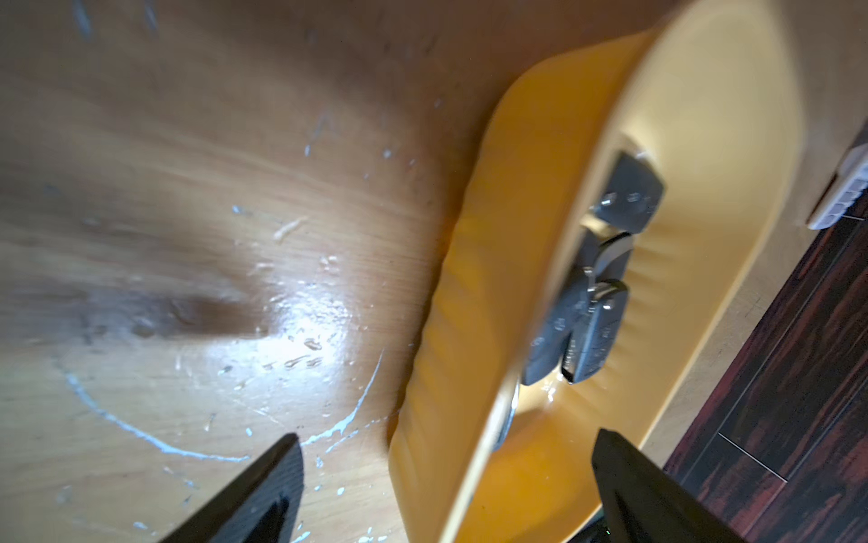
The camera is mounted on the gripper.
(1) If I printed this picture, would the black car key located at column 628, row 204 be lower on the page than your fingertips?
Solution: No
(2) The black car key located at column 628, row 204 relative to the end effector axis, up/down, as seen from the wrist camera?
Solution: 0.043m up
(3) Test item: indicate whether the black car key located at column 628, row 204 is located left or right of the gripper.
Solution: Right
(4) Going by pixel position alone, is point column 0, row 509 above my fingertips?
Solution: No
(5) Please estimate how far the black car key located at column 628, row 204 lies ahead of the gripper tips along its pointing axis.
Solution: 0.108m
